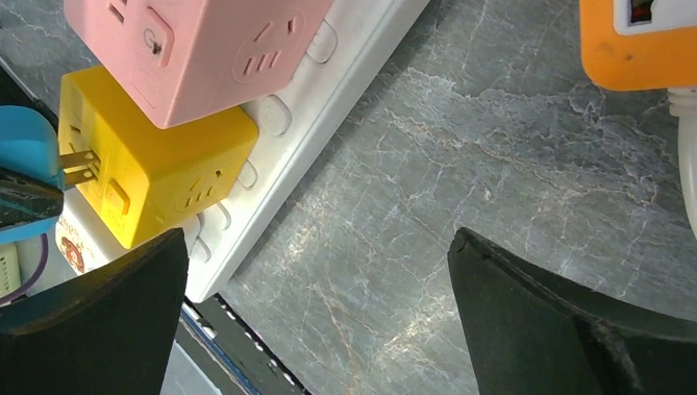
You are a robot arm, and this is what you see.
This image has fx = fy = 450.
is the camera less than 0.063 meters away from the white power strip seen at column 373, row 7 Nope
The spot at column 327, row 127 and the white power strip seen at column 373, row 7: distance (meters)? Roughly 0.060 meters
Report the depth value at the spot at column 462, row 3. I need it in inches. Roughly 6.3 inches
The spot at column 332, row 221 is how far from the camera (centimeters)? Roughly 24.6 centimeters
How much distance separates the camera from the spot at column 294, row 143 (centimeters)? Roughly 19.4 centimeters
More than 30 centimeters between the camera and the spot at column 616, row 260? Nope
